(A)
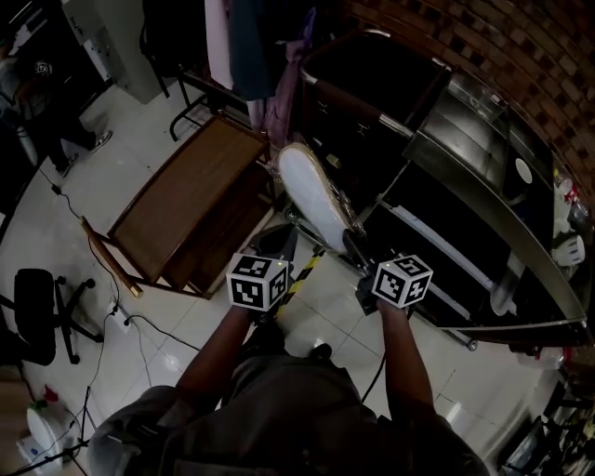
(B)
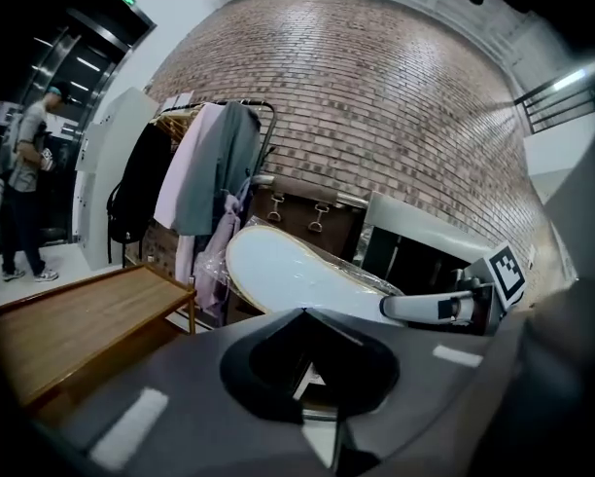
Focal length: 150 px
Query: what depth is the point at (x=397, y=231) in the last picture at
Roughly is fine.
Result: Its depth is about 32 cm.
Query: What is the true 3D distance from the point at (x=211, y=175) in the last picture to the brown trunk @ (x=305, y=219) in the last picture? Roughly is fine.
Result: About 35 cm apart.
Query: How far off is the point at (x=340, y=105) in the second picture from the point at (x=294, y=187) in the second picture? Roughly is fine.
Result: It comes to 93 cm.
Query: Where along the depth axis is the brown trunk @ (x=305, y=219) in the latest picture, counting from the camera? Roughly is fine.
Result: It's 35 cm away.
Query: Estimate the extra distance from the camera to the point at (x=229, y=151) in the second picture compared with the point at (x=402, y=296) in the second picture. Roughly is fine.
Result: 40 cm more distance.
